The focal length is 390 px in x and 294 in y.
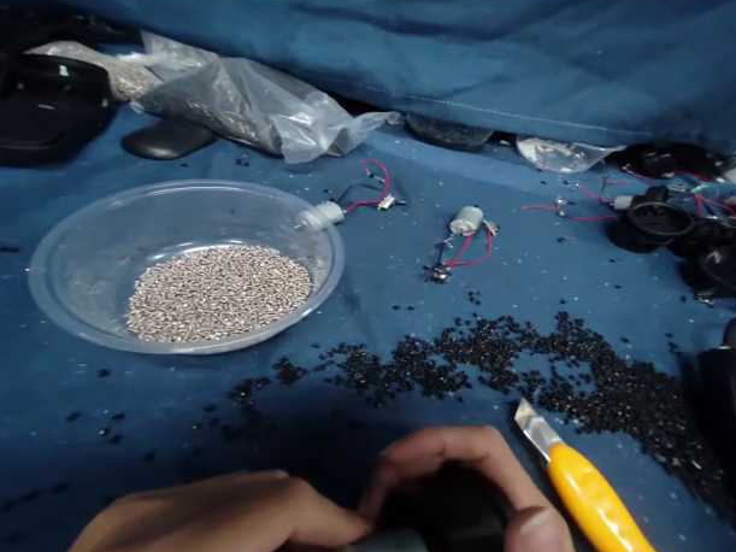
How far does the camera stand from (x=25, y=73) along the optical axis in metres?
0.305

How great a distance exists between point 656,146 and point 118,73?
650mm

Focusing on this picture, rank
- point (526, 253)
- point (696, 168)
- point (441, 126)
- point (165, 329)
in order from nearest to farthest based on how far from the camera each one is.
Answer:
point (165, 329) → point (526, 253) → point (441, 126) → point (696, 168)

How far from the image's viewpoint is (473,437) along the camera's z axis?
0.156m

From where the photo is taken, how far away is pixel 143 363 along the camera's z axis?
9.06 inches

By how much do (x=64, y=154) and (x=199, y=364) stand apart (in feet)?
0.820

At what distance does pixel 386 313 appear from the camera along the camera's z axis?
27.4cm

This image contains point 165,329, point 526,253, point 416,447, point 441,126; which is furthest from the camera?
point 441,126

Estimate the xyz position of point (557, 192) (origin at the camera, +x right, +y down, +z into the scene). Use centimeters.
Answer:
(22.1, -12.8, 41.7)

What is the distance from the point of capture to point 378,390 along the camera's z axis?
23.8 centimetres

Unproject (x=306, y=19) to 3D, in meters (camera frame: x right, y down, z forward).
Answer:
(-0.056, -0.311, 0.329)

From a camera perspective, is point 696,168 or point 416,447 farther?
point 696,168

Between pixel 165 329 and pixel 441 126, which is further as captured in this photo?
pixel 441 126

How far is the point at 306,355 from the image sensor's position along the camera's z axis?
0.807ft

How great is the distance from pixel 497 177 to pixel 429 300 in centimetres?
23.5

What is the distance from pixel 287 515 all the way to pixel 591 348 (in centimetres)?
25.0

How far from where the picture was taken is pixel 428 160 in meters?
0.412

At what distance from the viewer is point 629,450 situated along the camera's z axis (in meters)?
0.239

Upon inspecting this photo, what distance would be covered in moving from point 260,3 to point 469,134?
0.876ft

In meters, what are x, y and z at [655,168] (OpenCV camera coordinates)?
(0.394, -0.195, 0.473)

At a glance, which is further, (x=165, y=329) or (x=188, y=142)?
(x=188, y=142)

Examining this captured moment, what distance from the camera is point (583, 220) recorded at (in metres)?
0.393

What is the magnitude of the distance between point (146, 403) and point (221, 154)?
269 millimetres
